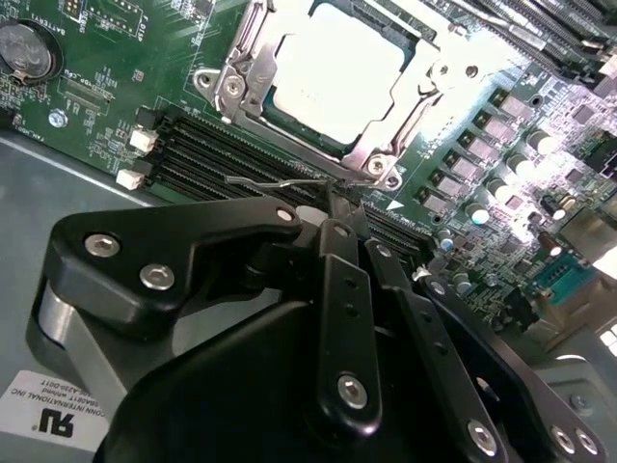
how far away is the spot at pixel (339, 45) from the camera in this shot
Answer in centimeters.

14.3

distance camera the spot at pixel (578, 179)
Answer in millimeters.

176

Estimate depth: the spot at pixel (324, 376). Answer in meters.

0.064

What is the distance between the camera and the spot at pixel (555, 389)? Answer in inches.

6.5

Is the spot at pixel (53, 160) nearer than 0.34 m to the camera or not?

yes

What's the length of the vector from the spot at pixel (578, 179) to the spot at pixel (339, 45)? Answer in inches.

5.0

